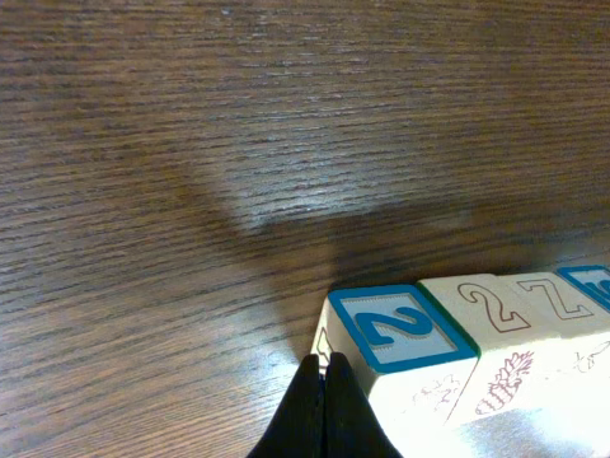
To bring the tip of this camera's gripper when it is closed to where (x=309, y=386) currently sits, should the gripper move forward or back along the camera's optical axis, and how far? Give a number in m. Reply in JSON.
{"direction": "back", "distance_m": 0.020}

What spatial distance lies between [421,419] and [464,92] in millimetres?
81

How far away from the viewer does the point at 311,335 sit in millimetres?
117

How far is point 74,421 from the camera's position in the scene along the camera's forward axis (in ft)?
0.323

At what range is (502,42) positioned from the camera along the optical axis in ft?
0.301

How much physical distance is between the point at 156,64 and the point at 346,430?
0.211ft

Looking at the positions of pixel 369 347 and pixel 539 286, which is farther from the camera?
pixel 539 286

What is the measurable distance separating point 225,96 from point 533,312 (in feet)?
0.336

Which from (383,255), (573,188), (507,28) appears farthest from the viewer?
(573,188)

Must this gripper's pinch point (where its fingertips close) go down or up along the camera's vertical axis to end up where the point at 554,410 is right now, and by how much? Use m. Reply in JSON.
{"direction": "down", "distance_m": 0.081}

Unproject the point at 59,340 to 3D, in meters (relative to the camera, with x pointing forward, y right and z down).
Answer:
(0.086, -0.050, 0.023)

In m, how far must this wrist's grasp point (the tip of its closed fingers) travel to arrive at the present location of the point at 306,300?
0.021

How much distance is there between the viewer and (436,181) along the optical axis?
0.346ft

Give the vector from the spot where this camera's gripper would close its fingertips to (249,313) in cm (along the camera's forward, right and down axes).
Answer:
(0.8, -1.8, -1.3)

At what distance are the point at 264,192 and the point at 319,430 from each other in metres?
0.047

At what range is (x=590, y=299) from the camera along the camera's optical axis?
0.426ft

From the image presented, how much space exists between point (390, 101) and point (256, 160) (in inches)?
1.26

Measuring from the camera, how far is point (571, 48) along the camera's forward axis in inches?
3.97

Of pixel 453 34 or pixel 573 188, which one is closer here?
pixel 453 34

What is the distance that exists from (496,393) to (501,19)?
0.311 feet

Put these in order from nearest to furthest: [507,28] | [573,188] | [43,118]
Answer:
1. [43,118]
2. [507,28]
3. [573,188]

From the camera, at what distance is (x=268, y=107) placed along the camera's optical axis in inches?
3.09

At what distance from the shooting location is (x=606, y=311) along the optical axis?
0.413 feet

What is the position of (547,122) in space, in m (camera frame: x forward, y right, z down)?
(0.111, 0.068, -0.030)

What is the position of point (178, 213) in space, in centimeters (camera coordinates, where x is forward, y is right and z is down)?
(8.2, -2.5, -0.3)

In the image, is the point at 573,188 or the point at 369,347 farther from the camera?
the point at 573,188

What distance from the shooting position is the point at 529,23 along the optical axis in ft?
0.302
